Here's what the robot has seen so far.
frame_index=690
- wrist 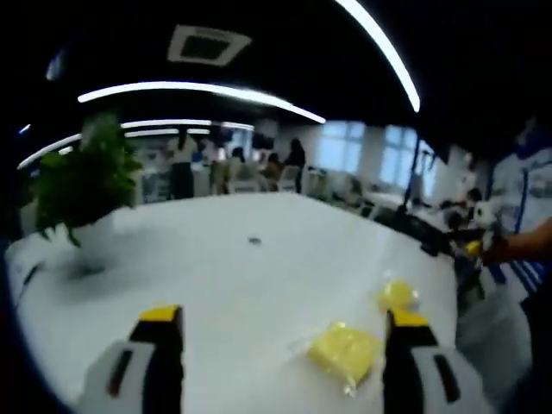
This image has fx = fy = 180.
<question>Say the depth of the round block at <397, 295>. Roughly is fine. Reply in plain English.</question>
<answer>Close to 30 cm.</answer>
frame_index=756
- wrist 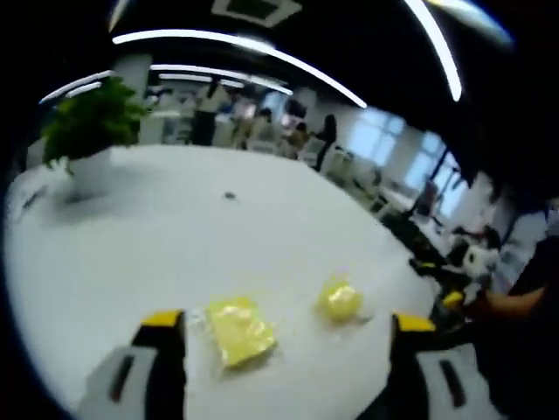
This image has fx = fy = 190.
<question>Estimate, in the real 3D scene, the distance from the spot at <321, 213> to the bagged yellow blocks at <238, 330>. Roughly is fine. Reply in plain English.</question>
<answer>Somewhere around 53 cm.</answer>
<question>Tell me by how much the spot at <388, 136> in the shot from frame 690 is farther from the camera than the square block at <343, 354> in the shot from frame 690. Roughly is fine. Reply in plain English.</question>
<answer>Roughly 342 cm.</answer>
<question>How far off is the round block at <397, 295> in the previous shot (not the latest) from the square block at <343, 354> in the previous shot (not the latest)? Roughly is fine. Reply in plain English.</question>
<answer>Around 19 cm.</answer>
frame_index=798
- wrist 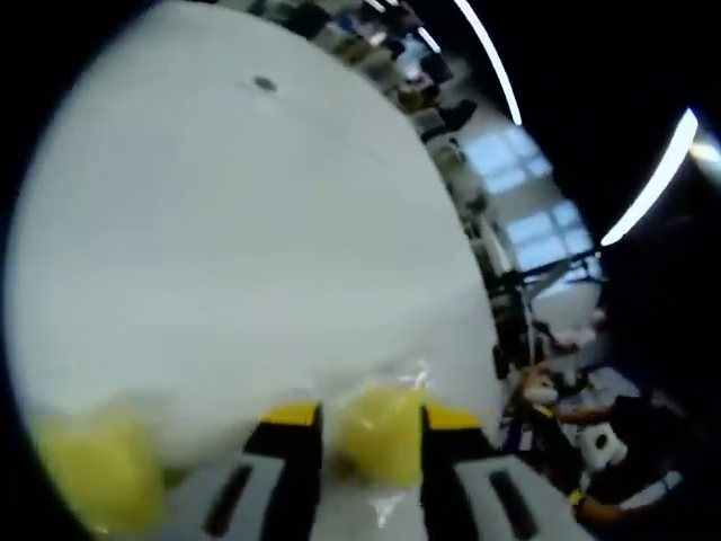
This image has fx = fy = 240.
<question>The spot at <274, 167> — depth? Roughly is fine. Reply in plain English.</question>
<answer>Estimated at 17 cm.</answer>
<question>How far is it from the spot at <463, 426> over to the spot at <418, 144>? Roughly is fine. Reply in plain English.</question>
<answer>The distance is about 88 cm.</answer>
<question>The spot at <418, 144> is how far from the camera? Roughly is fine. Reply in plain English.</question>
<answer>Maybe 72 cm.</answer>
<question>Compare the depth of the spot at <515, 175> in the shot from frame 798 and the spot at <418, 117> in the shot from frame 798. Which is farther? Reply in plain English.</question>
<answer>The spot at <515, 175> in the shot from frame 798 is farther.</answer>
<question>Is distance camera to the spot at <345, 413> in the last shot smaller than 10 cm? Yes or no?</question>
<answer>No.</answer>
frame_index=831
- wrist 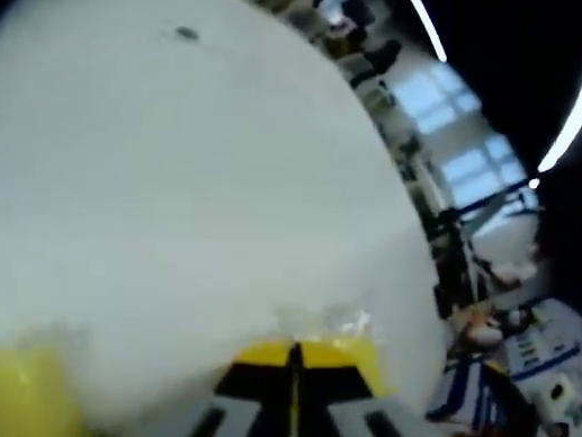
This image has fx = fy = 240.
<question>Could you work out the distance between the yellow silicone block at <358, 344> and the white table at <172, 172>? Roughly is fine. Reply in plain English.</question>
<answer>Best guess: 18 cm.</answer>
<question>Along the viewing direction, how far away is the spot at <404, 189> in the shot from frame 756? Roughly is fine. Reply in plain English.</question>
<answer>Maybe 366 cm.</answer>
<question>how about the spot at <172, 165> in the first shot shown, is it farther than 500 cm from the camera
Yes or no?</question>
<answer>No.</answer>
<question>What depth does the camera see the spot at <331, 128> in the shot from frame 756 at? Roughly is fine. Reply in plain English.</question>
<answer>Approximately 310 cm.</answer>
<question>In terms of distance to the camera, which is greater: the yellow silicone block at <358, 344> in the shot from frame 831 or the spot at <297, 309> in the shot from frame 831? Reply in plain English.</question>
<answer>The spot at <297, 309> in the shot from frame 831, it's more distant.</answer>
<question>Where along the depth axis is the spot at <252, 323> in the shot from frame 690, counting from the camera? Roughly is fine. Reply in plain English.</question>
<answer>It's about 26 cm away.</answer>
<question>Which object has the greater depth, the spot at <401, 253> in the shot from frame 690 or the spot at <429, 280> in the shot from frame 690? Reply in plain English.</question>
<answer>It would be the spot at <401, 253> in the shot from frame 690.</answer>
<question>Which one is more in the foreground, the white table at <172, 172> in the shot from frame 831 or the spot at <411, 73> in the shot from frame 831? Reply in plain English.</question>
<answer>The white table at <172, 172> in the shot from frame 831 is closer to the camera.</answer>
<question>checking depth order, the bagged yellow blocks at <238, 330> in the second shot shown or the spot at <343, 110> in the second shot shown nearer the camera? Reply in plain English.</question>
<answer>The bagged yellow blocks at <238, 330> in the second shot shown is nearer.</answer>
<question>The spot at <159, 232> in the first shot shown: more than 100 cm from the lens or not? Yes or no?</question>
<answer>No.</answer>
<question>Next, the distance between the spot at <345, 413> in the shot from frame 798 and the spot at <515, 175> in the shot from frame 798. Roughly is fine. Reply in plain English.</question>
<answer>Around 482 cm, point to point.</answer>
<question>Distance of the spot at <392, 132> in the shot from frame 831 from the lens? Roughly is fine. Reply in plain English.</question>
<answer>The depth is 399 cm.</answer>
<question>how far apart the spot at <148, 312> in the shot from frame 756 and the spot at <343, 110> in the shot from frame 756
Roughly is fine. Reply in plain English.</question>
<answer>Roughly 595 cm.</answer>
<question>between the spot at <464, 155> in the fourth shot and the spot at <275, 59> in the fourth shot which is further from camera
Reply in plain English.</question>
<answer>The farther one is the spot at <464, 155> in the fourth shot.</answer>
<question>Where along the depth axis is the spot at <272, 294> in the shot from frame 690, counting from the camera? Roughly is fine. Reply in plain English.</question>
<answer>The depth is 33 cm.</answer>
